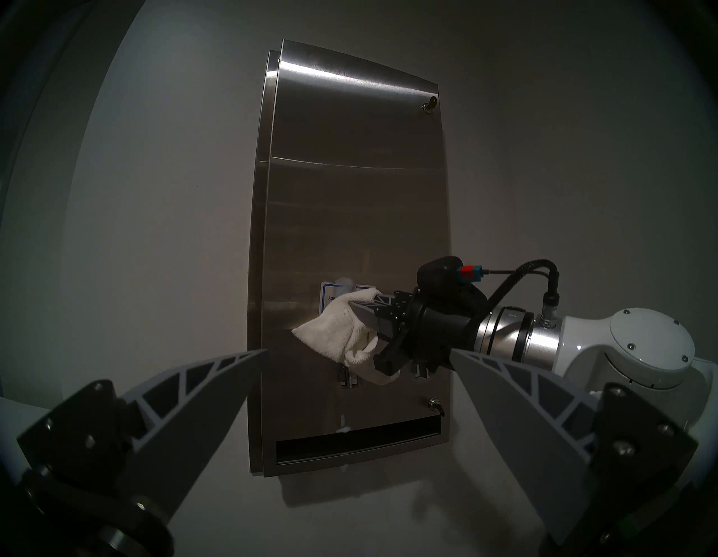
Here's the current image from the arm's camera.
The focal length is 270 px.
### Could you estimate how far point column 221, row 340 is from the camera? Answer in centimeters. Reply in plain English.
38.8cm or so.

### How far is the cloth at column 333, row 330 from where the picture was taken? Answer in centimeters. Reply in plain English.
It's about 34.1cm away.

### Estimate the distance between the camera and point column 365, row 54. Answer in centimeters. Reply in plain English.
The depth is 51.5cm.

### Which of the two, point column 298, row 406 or point column 537, row 245, is further from the camera? Reply in plain English.
It's point column 537, row 245.

### If you measured straight from point column 221, row 340 to point column 241, row 66 with a ruler, what would you get? Answer in centimeters. Reply in plain English.
47.2cm or so.

### What distance is point column 287, row 131 from the camera at? Answer in centimeters. Reply in plain English.
Depth: 38.8cm.

### Distance of point column 351, row 217 from the lens? Answer in centimeters. Reply in plain English.
It's about 41.2cm away.

### What's the depth of point column 241, row 66 in this frame? Answer in centimeters. Reply in plain English.
Depth: 42.6cm.

